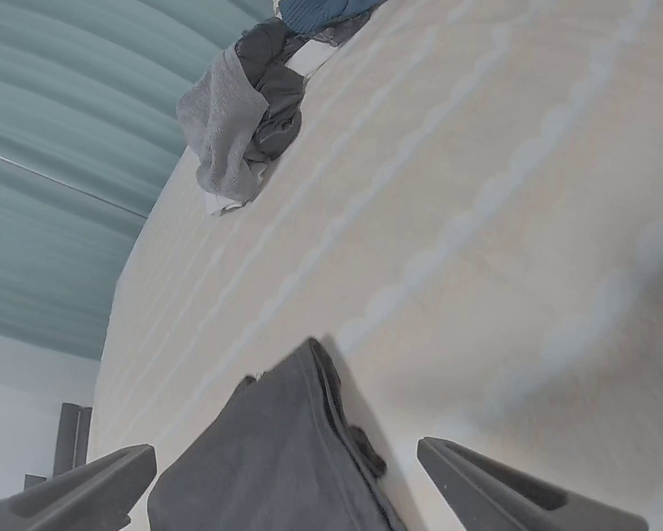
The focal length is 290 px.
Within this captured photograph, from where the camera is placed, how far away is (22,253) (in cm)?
118.5

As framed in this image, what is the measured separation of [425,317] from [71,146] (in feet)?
5.717

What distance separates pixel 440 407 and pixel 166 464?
1.115 feet

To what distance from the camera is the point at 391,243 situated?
0.587 feet

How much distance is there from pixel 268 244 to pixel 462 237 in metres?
0.183

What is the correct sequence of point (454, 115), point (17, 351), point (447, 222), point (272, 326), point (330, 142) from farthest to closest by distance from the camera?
1. point (17, 351)
2. point (330, 142)
3. point (272, 326)
4. point (454, 115)
5. point (447, 222)

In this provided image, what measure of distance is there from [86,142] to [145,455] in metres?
1.688

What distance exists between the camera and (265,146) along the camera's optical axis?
328 millimetres

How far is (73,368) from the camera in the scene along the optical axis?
1770 mm

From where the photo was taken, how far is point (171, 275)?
0.498 meters

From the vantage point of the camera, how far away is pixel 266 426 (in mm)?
172

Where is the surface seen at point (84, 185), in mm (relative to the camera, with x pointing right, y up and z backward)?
(-1302, 481, -1202)

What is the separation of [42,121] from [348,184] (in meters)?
1.685

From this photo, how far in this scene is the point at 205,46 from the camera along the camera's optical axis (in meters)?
1.094

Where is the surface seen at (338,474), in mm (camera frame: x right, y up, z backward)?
(7, -105, -125)

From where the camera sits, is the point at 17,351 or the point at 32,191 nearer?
the point at 32,191

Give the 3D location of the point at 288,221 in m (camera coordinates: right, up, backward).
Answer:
(-0.039, 0.041, -0.268)

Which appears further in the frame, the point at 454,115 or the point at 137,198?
the point at 137,198

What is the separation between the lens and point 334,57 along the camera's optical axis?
1.153ft

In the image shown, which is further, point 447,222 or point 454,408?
point 447,222

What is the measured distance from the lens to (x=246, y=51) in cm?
33.5

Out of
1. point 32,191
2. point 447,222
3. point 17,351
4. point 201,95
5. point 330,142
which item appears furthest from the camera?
point 17,351

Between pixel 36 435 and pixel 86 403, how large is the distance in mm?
589
